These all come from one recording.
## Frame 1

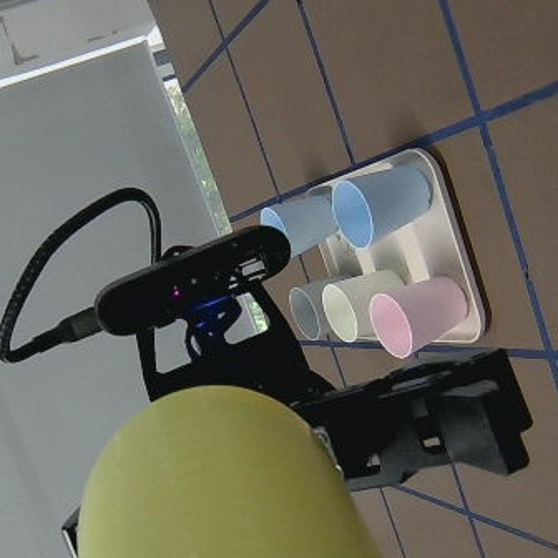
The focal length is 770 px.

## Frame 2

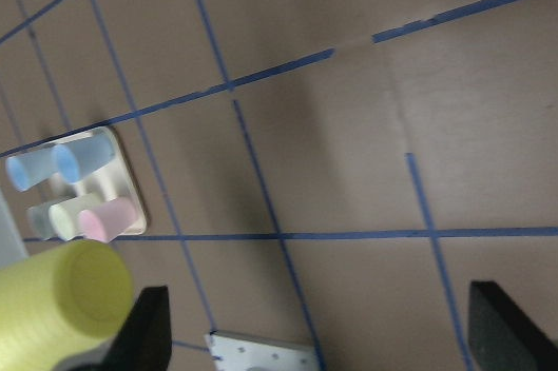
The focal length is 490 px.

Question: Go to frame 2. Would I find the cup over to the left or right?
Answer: Left

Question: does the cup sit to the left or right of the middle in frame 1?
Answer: Right

